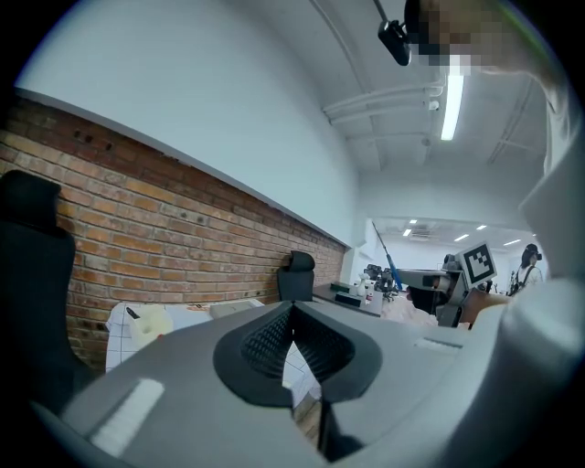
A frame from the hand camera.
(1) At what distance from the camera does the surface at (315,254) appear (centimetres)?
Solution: Approximately 160.1 cm.
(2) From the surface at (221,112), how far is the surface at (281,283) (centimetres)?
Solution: Looks like 109.8 cm.
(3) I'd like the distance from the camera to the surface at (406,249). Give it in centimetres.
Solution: Estimated at 517.5 cm.
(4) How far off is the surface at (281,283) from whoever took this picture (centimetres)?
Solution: Roughly 98.1 cm from the viewpoint.
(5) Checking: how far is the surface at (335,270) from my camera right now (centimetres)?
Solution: I'd say 224.1 cm.
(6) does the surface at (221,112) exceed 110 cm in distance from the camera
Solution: Nope
